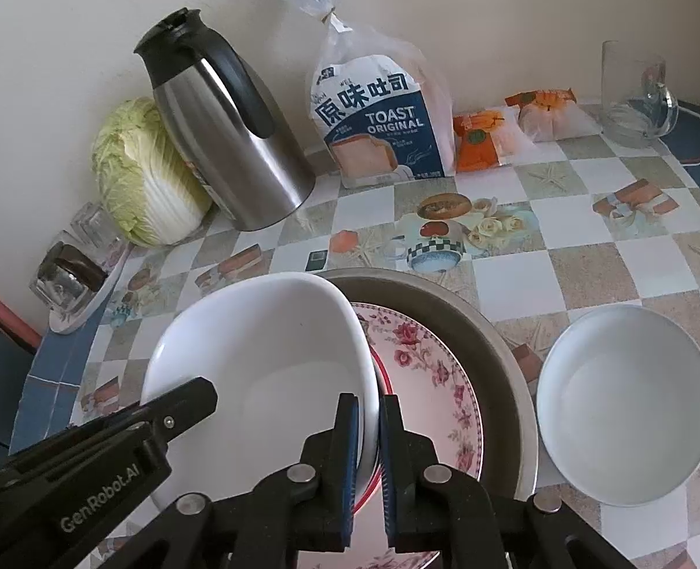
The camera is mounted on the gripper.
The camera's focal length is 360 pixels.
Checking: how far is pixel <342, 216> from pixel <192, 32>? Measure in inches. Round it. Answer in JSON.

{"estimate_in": 10}

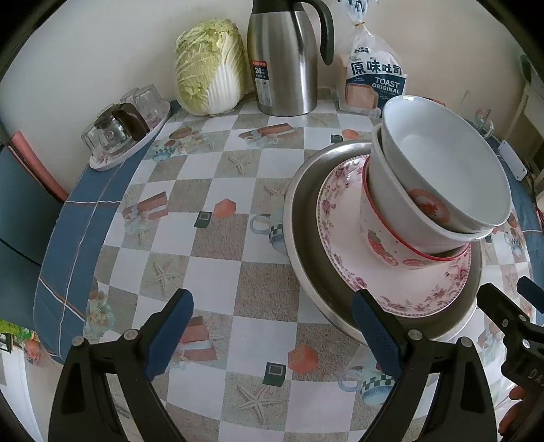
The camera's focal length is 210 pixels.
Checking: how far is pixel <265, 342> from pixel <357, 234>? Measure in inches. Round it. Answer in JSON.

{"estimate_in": 6}

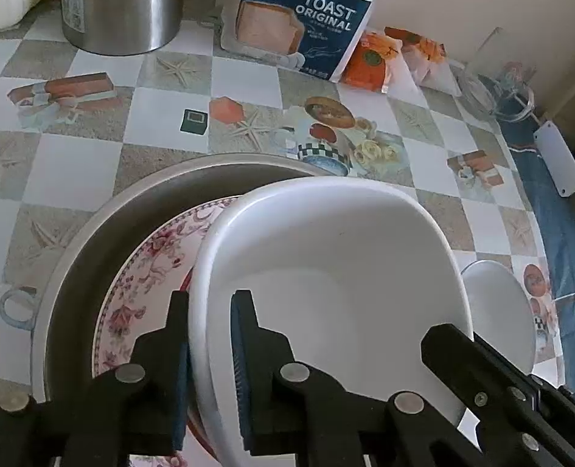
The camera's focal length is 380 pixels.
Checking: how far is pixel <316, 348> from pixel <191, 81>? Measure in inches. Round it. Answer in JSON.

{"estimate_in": 10}

